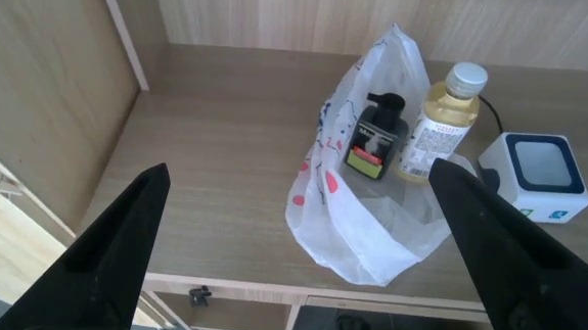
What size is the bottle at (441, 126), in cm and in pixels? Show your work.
Actual size ≈ 17.3 cm
Endpoints: (416, 181), (472, 63)
Size in pixels = √((472 − 416)² + (181 − 63)²) = 131 px
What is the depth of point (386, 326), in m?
1.047
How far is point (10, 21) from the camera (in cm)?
34.4
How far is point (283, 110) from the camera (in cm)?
58.1
